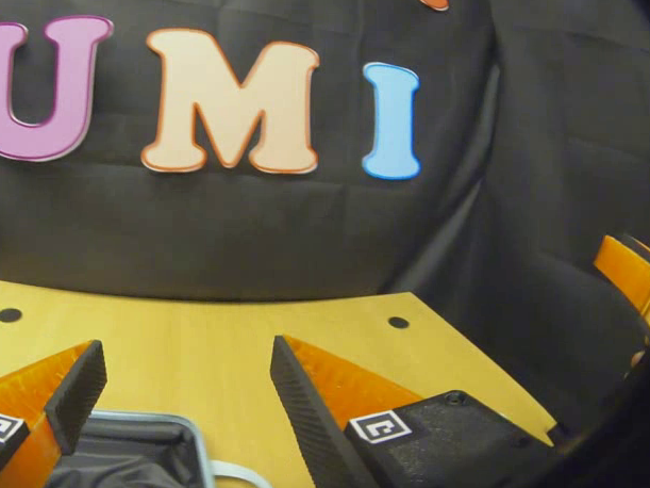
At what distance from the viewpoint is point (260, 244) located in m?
0.676

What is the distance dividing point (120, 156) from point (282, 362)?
526mm

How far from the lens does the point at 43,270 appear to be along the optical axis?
1.667ft

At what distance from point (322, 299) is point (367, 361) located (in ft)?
0.799

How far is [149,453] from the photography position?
286 millimetres

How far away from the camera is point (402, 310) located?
0.790m

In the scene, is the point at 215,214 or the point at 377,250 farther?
the point at 377,250

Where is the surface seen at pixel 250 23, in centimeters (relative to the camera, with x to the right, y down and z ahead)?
(-9.8, -45.2, 49.5)

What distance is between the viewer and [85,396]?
94 millimetres

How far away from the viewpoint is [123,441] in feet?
0.896

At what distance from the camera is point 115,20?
37.2 cm

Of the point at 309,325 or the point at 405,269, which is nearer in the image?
the point at 309,325

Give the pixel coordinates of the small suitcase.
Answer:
(202, 461)

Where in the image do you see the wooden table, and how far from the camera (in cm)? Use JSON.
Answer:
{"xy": [189, 330], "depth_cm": 56.0}

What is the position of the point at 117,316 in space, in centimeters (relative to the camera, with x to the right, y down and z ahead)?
(-36.3, 16.7, 52.8)

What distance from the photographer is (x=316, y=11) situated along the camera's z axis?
1.782 ft

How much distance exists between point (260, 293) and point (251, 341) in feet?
0.564

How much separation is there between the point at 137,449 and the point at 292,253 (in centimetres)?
51.8

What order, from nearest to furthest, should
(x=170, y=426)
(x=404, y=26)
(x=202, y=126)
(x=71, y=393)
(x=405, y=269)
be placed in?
(x=71, y=393) < (x=170, y=426) < (x=202, y=126) < (x=404, y=26) < (x=405, y=269)
